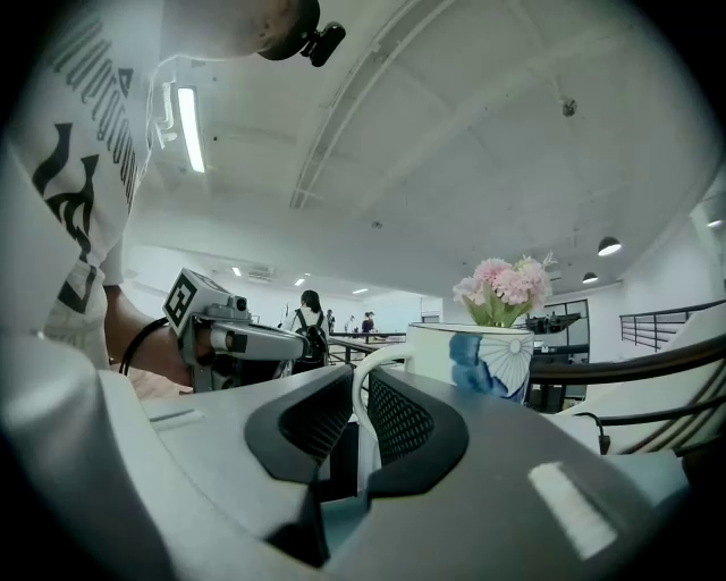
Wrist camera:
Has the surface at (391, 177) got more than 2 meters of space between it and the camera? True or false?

True

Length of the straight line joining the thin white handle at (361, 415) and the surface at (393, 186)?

Approximately 3.28 meters.

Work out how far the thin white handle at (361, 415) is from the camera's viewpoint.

0.10 meters.

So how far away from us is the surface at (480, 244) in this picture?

Roughly 4.14 meters from the viewpoint.

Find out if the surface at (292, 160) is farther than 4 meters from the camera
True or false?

False

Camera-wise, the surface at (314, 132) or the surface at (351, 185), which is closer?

Closer: the surface at (314, 132)

